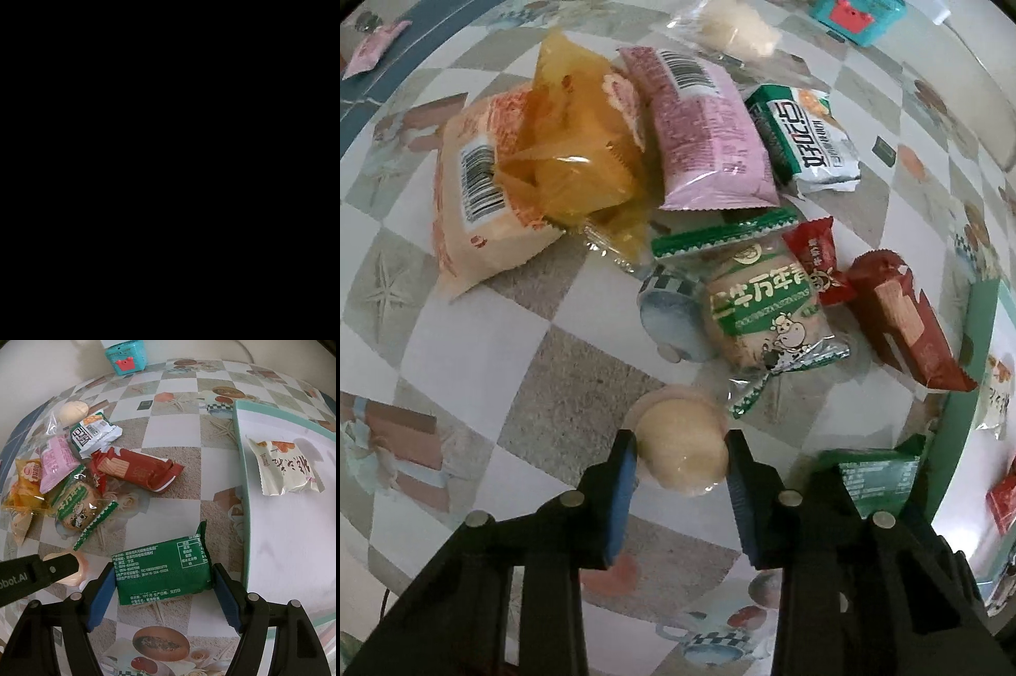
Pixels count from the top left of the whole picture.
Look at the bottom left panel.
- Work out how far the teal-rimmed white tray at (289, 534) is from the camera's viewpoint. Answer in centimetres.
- approx. 11.3 centimetres
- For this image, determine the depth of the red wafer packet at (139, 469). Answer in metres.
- approx. 0.111 metres
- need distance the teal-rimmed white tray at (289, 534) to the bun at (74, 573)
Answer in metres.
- approx. 0.197 metres
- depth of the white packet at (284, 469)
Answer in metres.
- approx. 0.113 metres
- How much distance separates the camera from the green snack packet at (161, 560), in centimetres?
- approx. 10.3 centimetres
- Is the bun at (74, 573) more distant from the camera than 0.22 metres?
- no
